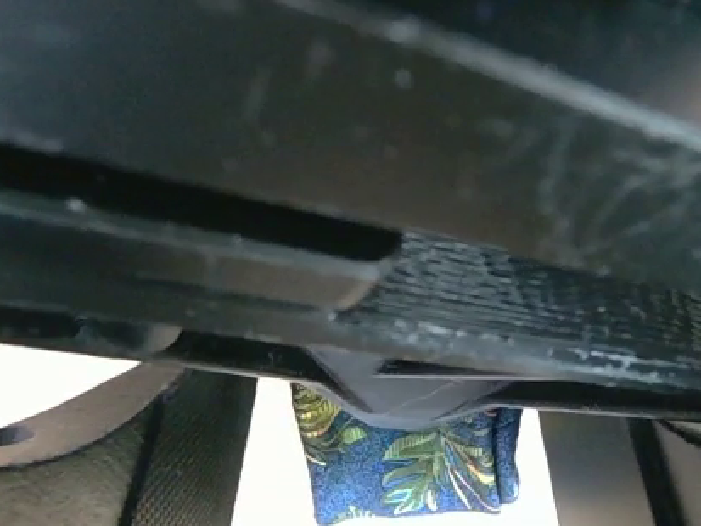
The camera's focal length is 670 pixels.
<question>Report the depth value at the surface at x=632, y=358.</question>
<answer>5.3 cm.</answer>
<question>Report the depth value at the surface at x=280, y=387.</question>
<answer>16.5 cm.</answer>
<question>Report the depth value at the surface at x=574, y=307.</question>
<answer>5.2 cm.</answer>
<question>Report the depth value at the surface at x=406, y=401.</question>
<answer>10.2 cm.</answer>
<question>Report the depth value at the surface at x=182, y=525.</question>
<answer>9.8 cm.</answer>
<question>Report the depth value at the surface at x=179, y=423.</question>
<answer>9.5 cm.</answer>
